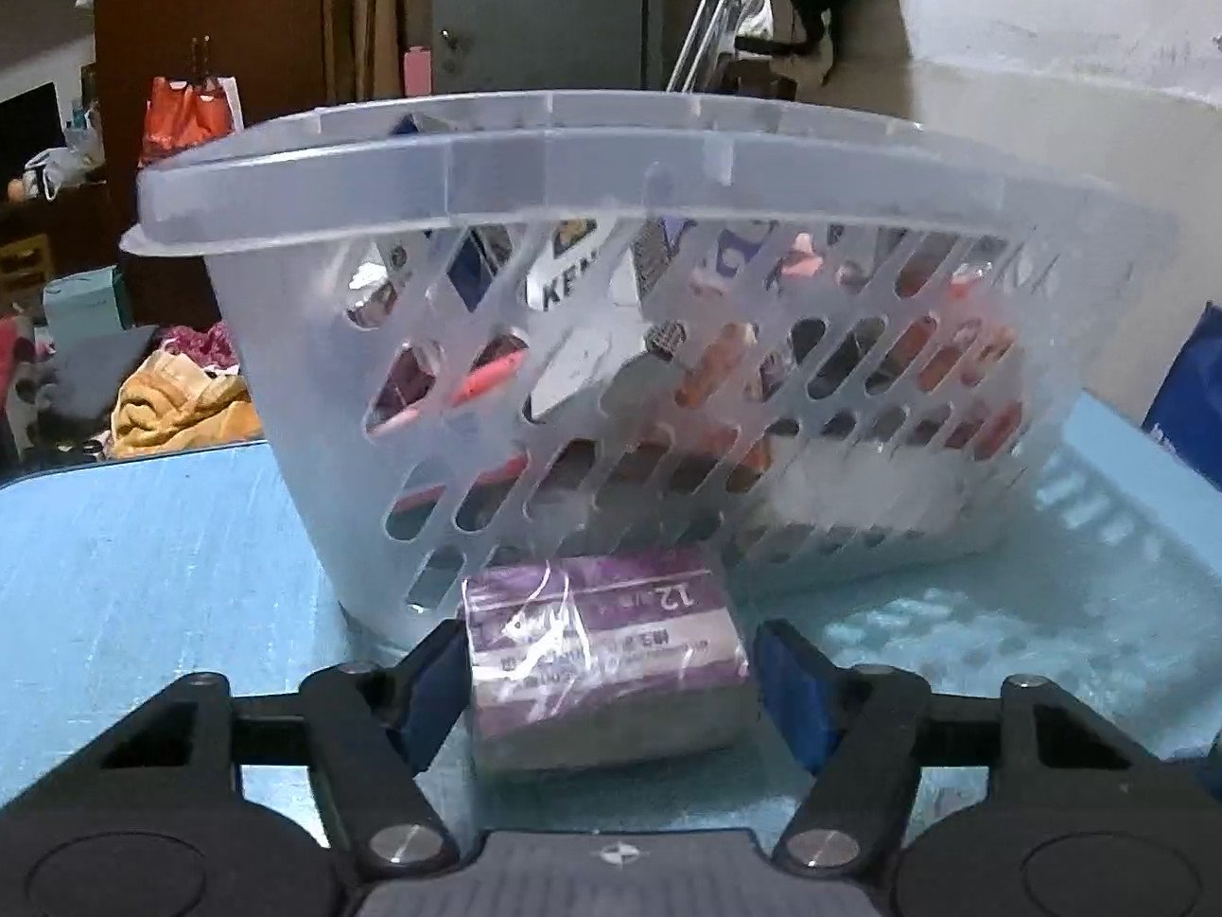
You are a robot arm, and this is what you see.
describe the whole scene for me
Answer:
A gripper is on a light blue table with its fingers either side of a small wrapped pack, and a translucent slotted basket of assorted items sits just behind. The background is a cluttered room with a door, brown wooden furniture, a red bag and a pile of fabric.
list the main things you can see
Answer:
A clear plastic basket of mixed items, a purple and white wrapped pack, a light blue tabletop, the gripper, a red bag and a yellow-orange cloth.
10 centimeters of clearance, enough for the purple pack at (604, 661)?
Answer:
Yep
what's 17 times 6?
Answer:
102
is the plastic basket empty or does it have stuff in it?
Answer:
It has a bunch of mixed items in it.
